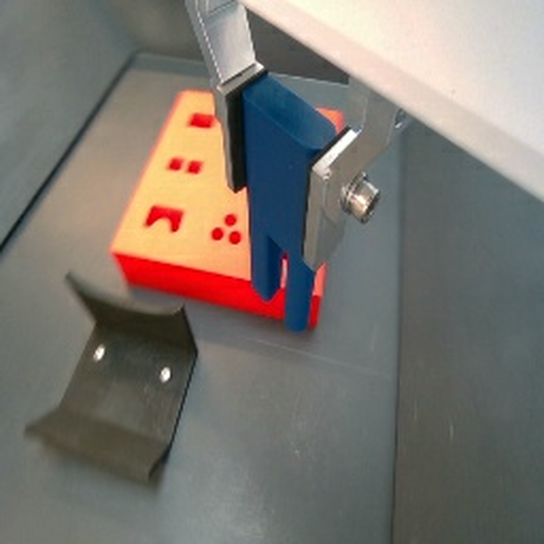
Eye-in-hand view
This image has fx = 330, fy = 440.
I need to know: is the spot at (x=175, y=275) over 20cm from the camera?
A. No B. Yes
B
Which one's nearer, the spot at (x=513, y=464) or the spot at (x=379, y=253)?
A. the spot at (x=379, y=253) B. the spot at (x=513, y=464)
B
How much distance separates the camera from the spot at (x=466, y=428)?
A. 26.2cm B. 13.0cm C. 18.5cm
A
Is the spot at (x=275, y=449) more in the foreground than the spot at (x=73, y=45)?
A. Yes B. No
A
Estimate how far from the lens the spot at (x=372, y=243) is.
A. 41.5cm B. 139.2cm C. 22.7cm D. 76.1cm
A
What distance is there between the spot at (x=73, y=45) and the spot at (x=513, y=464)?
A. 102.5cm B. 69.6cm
B
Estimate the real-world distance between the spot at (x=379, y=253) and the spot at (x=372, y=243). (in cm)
1.4cm
